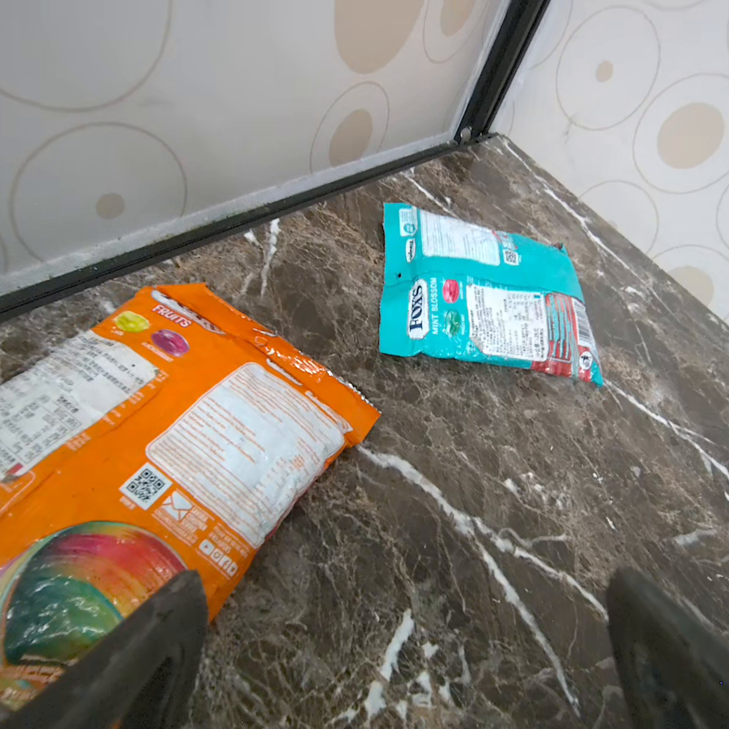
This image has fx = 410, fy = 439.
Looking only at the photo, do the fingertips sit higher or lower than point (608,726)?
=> higher
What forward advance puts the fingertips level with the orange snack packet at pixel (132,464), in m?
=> about 0.055 meters
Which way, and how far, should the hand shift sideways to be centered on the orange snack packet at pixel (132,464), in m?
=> left by 0.099 meters
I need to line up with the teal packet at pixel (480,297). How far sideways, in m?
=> right by 0.052 meters
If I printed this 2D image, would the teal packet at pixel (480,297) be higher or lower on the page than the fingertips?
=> higher
